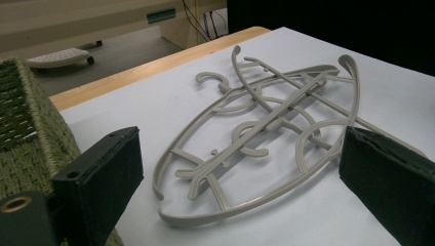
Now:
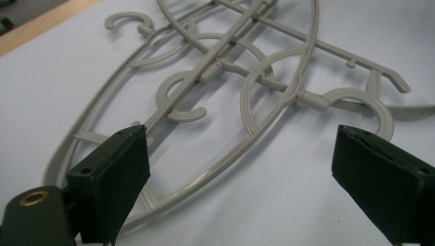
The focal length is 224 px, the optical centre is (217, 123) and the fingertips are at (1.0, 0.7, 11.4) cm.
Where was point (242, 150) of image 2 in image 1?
[294, 184]
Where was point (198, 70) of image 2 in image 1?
[265, 122]
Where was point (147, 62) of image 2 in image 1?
[224, 109]
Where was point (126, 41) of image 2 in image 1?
[207, 92]
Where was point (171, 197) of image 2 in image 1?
[238, 206]
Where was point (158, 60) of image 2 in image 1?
[232, 110]
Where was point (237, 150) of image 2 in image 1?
[291, 183]
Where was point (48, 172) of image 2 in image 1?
[154, 173]
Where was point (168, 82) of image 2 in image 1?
[241, 126]
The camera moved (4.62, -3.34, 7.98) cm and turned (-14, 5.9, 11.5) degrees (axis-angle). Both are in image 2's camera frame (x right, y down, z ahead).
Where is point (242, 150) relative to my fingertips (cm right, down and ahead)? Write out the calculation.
Same point in image 1: (294, 184)
Lens distortion: small
Corrected for the turn = (294, 184) rotated by (14, -5.9, -11.5) degrees = (272, 114)
Shift in y = 114 − 150 = -36 px
Pixels from centre = 114 − 123 = -9 px
Depth = (focal length × move down − pixels from centre × move ahead) / shift = (224 × (-3.34) − (-9) × 7.98) / (-36) = (-748.16 − (-71.82)) / (-36) = -676.34 / (-36) = 18.8 cm
Right of the camera = (x − centre x) × depth / focal length = (242 − 217) × 18.8 / 224 = 2.1 cm
Down from the camera = (y − centre y) × depth / focal length = (150 − 123) × 18.8 / 224 = 2.3 cm
From the fingertips = (right, down, depth) − fingertips = (2.1, 2.3, 18.8) − (1.0, 0.7, 11.4) = (1.1, 1.6, 7.4) cm
Between the fingers? no
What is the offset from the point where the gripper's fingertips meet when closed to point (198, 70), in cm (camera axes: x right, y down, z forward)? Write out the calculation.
Same point in image 1: (265, 122)
Lens distortion: small
Corrected for the turn = (265, 122) rotated by (14, -5.9, -11.5) degrees = (236, 59)
Shift in x = 236 − 198 = 38 px
Pixels from centre = 236 − 217 = 19 px
Depth = (focal length × move right − pixels from centre × move ahead) / shift = (224 × 4.62 − 19 × 7.98) / 38 = (1034.88 − 151.62) / 38 = 883.26 / 38 = 23.2 cm
Right of the camera = (x − centre x) × depth / focal length = (198 − 217) × 23.2 / 224 = -2.0 cm
Down from the camera = (y − centre y) × depth / focal length = (70 − 123) × 23.2 / 224 = -5.5 cm
From the fingertips = (right, down, depth) − fingertips = (-2.0, -5.5, 23.2) − (1.0, 0.7, 11.4) = (-3.0, -6.2, 11.8) cm
Between the fingers? no
